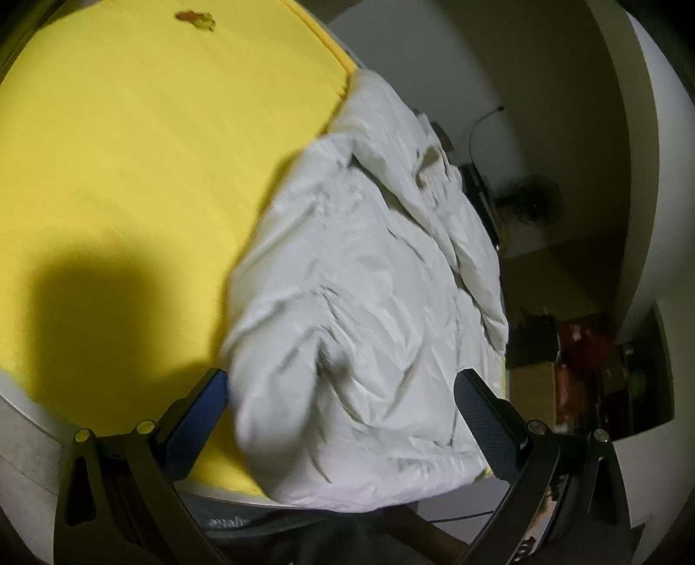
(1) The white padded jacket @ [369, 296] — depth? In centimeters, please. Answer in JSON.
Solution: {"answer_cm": 18.7}
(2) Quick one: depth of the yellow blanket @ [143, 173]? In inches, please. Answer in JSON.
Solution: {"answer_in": 4.1}
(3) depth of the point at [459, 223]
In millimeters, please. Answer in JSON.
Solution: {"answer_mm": 369}
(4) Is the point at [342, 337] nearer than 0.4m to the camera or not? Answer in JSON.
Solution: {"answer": true}
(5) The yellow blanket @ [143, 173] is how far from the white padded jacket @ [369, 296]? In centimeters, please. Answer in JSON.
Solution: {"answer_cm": 16.6}
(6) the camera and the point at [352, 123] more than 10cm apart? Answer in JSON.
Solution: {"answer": true}
